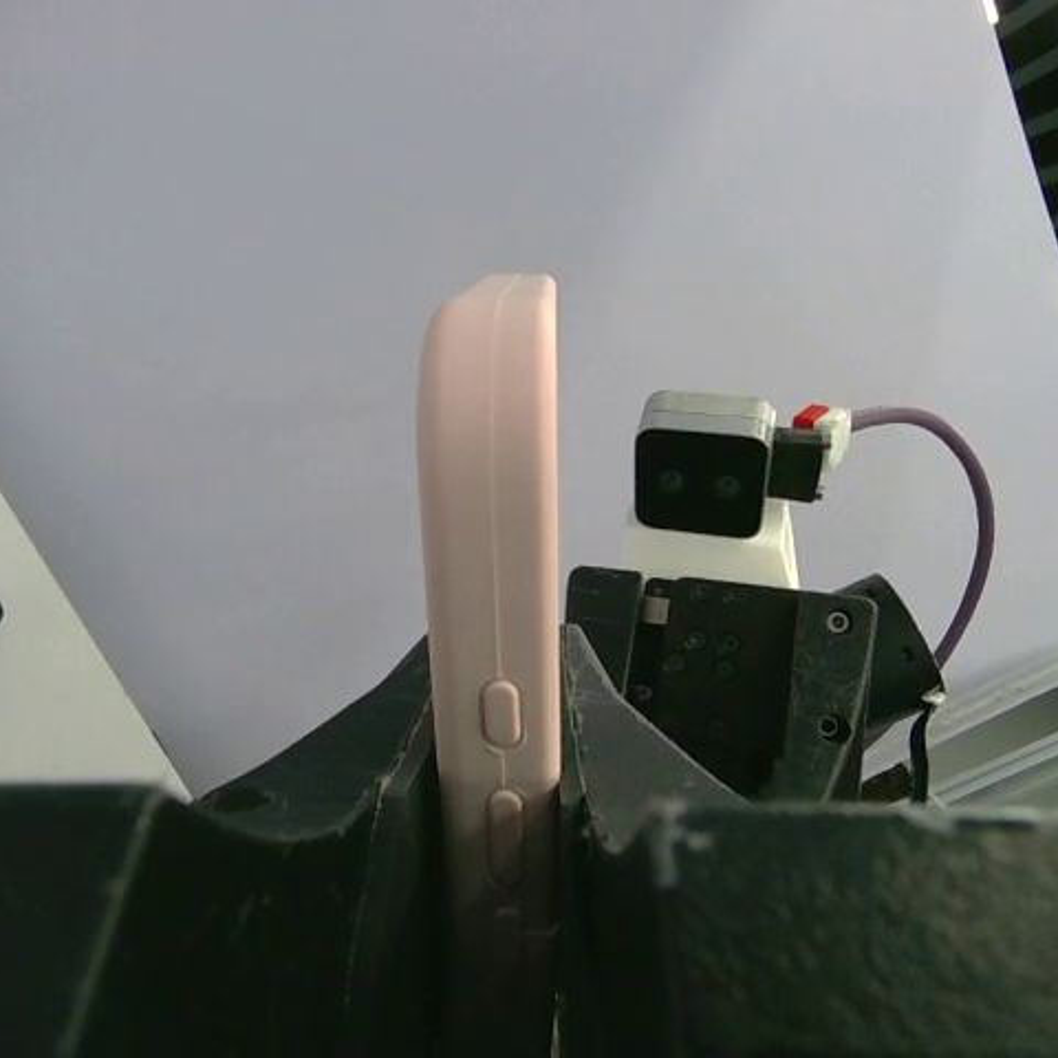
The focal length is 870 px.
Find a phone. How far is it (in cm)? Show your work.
Location: (490, 342)
Opposite edges: (430, 665), (558, 663)
Size in pixels = √((558 − 430)² + (665 − 663)²) = 128 px
Actual size ≈ 1.2 cm
Distance from the camera = focal length × actual size / size in pixels = 870 × 1.2 / 128 = 8.2 cm
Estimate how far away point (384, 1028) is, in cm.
7.3
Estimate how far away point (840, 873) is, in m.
0.032
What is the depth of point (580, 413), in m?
0.790
